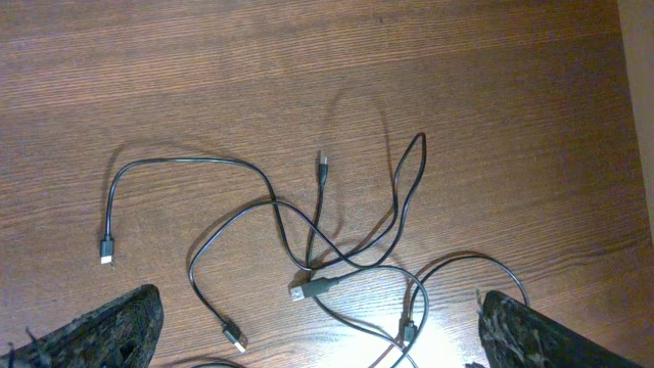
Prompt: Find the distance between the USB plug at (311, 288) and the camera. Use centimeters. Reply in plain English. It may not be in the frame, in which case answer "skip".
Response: About 32.6cm.

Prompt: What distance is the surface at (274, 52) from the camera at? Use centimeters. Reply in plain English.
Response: Somewhere near 33.1cm.

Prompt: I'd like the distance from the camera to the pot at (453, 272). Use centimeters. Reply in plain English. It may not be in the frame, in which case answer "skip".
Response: skip

